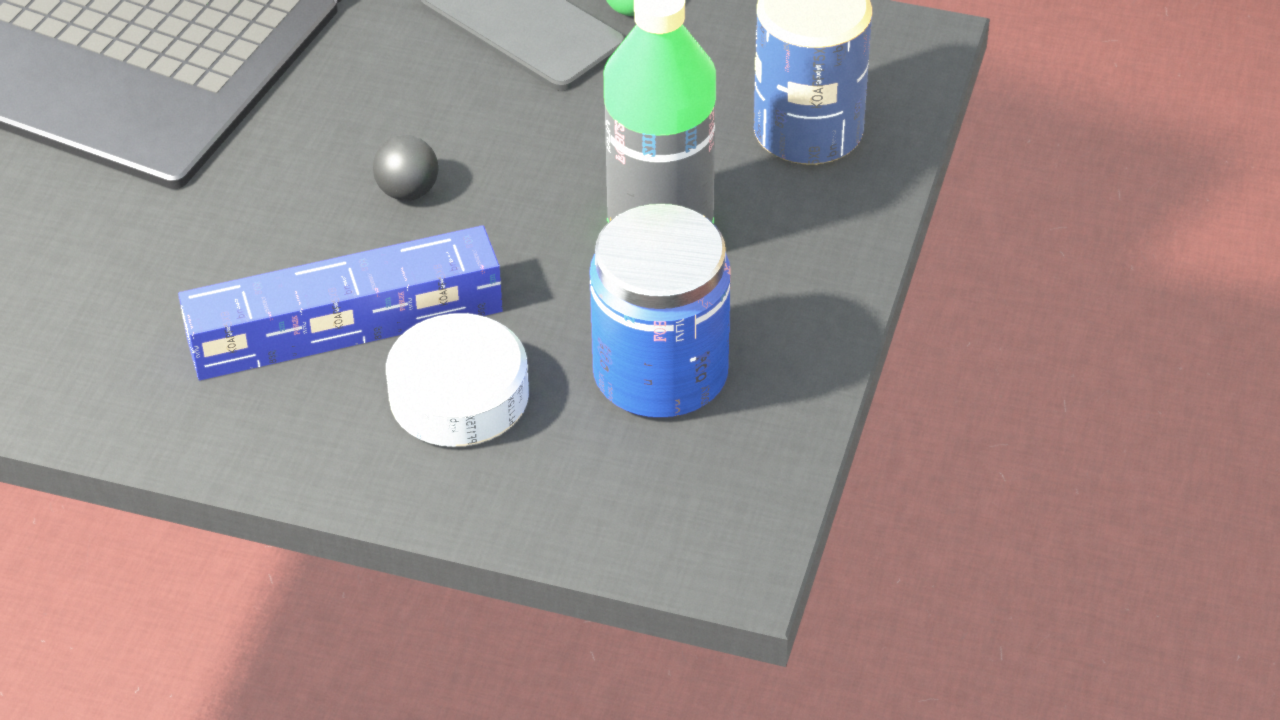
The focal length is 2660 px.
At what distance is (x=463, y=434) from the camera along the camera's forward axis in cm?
158.9

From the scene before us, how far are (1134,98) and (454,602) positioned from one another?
110.1cm

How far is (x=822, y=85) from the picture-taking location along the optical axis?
5.621 ft

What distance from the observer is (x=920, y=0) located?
11.023ft

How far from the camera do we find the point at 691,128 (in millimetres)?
1625

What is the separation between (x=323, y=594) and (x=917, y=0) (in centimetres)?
116.0

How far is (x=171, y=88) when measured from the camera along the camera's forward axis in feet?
5.93

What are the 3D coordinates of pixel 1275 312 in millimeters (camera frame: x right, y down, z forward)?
(713, -53, 2982)

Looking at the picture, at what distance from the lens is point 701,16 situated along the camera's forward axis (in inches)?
73.81

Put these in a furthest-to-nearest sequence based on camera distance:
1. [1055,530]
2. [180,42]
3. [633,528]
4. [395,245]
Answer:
[1055,530]
[180,42]
[395,245]
[633,528]

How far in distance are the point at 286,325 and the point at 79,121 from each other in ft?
0.87

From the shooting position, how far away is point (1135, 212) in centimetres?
309.4

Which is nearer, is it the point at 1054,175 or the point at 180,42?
the point at 180,42

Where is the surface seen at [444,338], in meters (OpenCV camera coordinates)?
(-0.119, -0.013, 1.615)

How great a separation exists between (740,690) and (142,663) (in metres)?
0.60

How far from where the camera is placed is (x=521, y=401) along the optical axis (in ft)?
5.27

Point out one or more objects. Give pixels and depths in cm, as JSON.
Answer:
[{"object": "can", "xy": [457, 380], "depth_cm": 159.2}, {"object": "ball", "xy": [405, 167], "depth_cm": 171.8}]

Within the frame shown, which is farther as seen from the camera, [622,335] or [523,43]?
[523,43]
